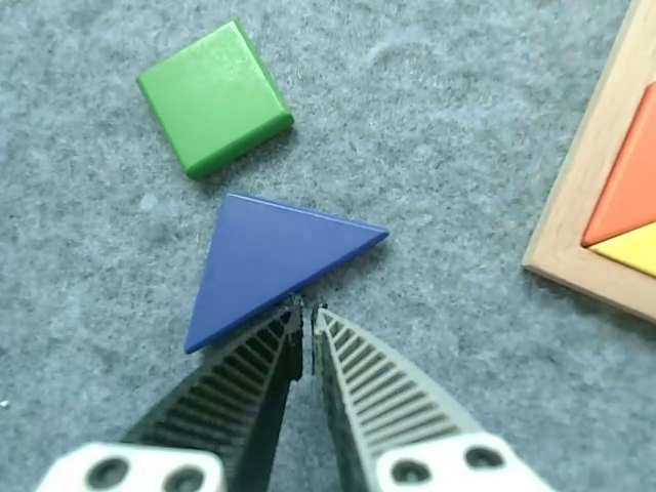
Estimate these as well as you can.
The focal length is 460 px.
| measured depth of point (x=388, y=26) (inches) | 6 |
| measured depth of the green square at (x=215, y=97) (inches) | 5 |
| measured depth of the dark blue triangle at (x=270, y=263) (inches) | 5 |
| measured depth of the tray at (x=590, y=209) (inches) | 5 |
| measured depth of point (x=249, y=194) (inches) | 5 |
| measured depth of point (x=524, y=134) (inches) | 5 |
